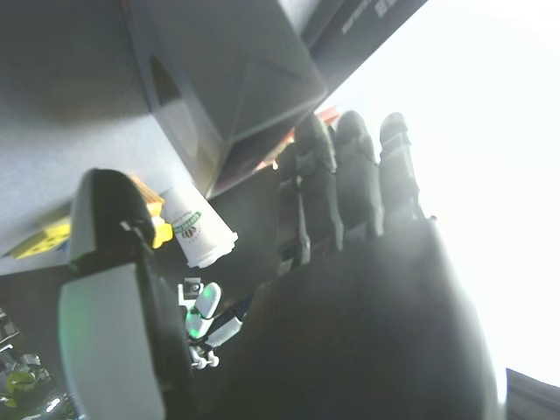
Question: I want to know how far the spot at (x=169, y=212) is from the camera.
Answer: 44.6 cm

